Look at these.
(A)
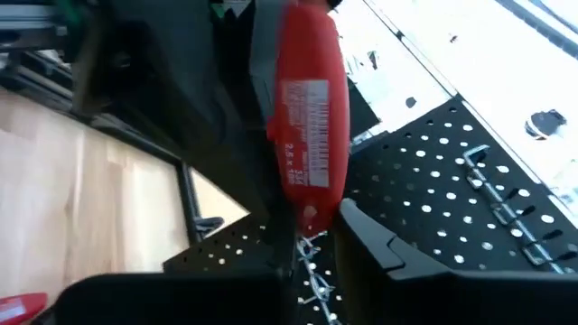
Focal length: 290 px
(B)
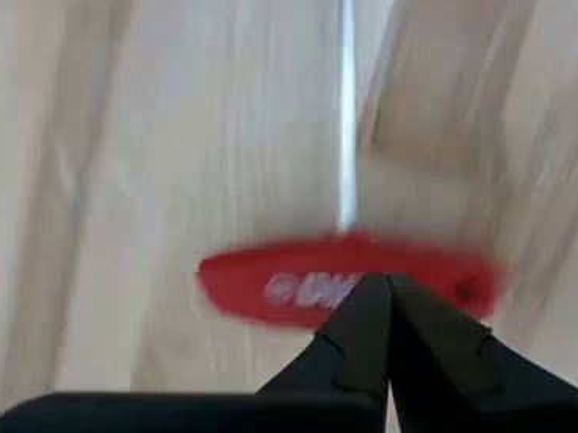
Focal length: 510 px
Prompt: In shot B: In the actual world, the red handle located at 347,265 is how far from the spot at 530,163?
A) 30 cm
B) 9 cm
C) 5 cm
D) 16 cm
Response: C) 5 cm

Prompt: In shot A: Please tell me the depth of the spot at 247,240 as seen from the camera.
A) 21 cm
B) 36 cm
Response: B) 36 cm

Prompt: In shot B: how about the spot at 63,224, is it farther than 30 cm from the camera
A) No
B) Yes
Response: A) No

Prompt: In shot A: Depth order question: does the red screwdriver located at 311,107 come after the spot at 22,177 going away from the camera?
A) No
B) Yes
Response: A) No

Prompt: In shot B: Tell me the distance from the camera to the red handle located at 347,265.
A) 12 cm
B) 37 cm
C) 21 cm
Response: A) 12 cm

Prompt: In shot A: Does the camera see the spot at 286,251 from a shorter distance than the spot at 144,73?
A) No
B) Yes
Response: B) Yes

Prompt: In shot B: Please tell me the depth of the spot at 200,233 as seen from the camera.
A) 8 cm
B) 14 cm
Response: B) 14 cm

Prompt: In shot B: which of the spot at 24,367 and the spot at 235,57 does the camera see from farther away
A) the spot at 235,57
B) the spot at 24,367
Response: B) the spot at 24,367

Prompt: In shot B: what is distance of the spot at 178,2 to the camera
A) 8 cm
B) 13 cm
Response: B) 13 cm

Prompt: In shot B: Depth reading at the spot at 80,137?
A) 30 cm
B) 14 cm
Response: B) 14 cm

